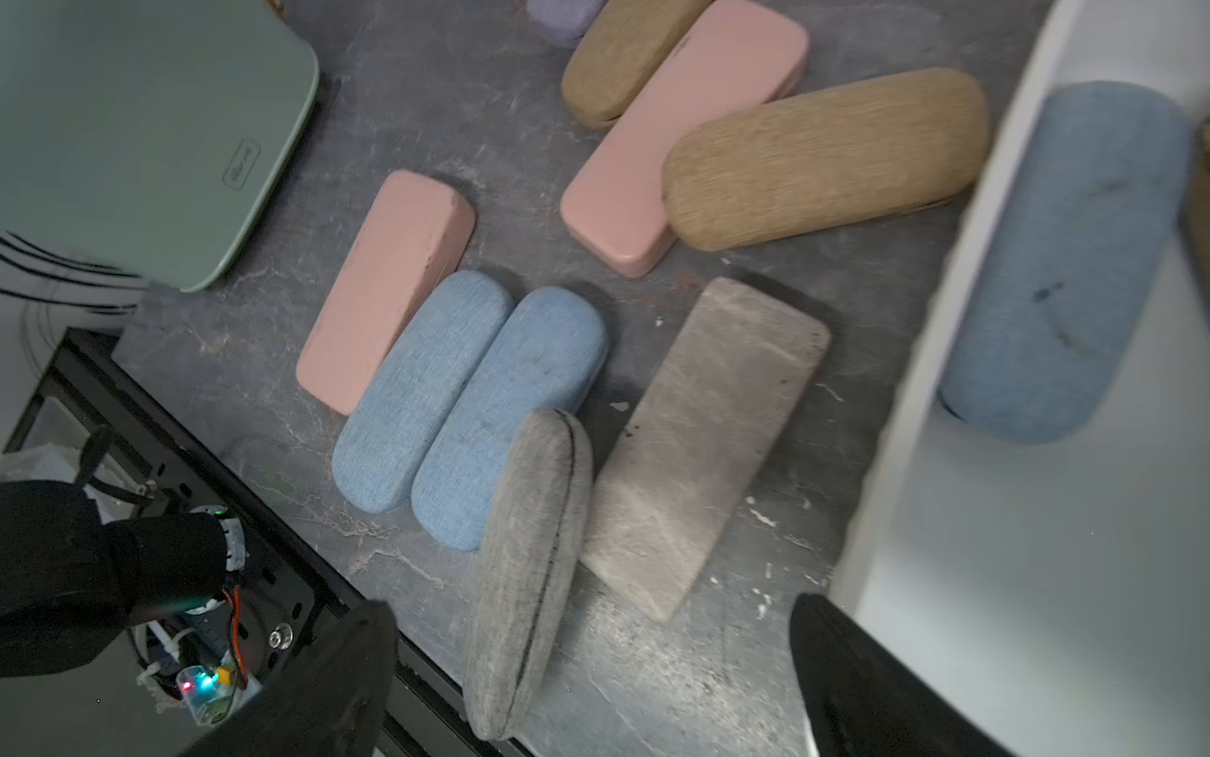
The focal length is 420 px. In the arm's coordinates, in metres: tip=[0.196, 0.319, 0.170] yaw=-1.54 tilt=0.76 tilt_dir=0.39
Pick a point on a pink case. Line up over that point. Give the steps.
Pink case: at (409, 245)
Spot straight below the gripper: (672, 548)
Offset right in the picture ≈ -0.171 m
Offset up in the picture ≈ 0.174 m
Picture right, in the arm's axes = (cos(yaw), sin(yaw)) = (cos(-1.54), sin(-1.54)) = (0.031, -1.000)
Picture up, in the arm's axes = (-sin(yaw), cos(yaw)) = (1.000, 0.031)
Move = offset right · picture right + offset up · picture up = -0.171 · (0.031, -1.000) + 0.174 · (1.000, 0.031) = (0.169, 0.176) m
Goal = tip + move = (0.196, 0.319) + (0.169, 0.176) = (0.365, 0.495) m
Distance to move = √(0.169² + 0.176²) = 0.244 m
Already lined up (within 0.02 m)? 0.244 ≥ 0.02, so no
